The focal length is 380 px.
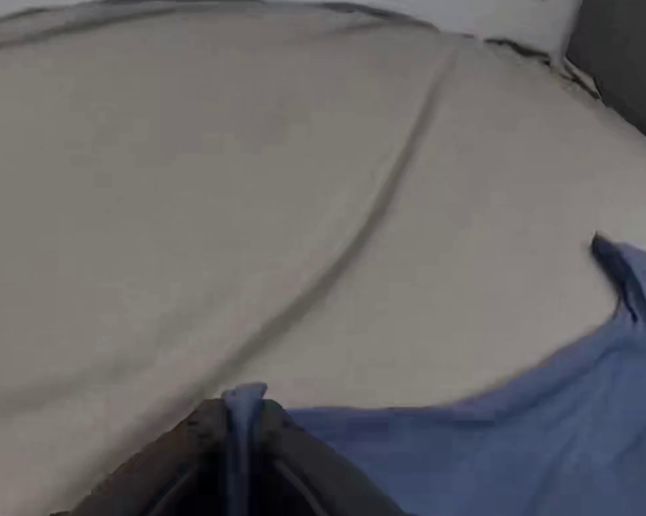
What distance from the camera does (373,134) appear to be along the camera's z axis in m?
0.428

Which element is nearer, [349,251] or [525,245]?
[349,251]

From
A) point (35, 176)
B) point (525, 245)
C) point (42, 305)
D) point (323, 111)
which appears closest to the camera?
point (42, 305)

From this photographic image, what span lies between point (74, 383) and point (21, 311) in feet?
0.235

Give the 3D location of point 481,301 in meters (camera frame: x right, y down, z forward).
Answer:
(0.131, 0.035, 0.297)

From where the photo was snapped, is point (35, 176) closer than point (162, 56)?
Yes

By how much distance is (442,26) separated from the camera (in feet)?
3.326

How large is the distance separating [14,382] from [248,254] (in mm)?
186

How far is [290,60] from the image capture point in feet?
1.808

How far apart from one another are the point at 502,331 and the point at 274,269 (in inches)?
7.38

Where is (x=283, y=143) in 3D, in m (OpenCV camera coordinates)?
(-0.039, -0.119, 0.381)

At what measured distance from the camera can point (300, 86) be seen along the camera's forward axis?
0.485 meters

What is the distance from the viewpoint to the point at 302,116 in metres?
0.428

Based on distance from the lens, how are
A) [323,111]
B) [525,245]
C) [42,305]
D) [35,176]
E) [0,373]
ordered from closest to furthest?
[0,373] < [42,305] < [35,176] < [525,245] < [323,111]

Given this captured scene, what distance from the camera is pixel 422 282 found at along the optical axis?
297 millimetres

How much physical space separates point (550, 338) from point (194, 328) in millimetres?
285

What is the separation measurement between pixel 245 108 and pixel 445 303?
1.013 ft

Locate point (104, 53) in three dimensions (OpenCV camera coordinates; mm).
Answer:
(-345, -342, 488)

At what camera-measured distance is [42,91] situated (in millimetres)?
387

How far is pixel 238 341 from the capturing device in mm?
229

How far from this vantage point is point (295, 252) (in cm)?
28.6

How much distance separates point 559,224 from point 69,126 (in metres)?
0.579

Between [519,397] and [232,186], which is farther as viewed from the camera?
[232,186]
